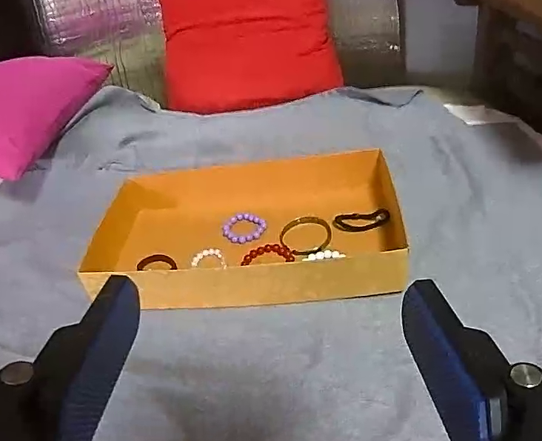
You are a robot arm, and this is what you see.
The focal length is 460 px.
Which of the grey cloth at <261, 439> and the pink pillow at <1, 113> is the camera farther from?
pink pillow
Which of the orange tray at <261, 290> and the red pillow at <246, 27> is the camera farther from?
red pillow
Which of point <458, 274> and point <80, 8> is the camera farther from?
point <80, 8>
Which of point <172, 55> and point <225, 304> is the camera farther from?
point <172, 55>
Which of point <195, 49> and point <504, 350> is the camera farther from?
point <195, 49>
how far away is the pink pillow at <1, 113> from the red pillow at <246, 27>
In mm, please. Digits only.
571
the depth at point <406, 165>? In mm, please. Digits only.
646
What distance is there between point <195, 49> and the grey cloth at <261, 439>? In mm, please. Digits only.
867
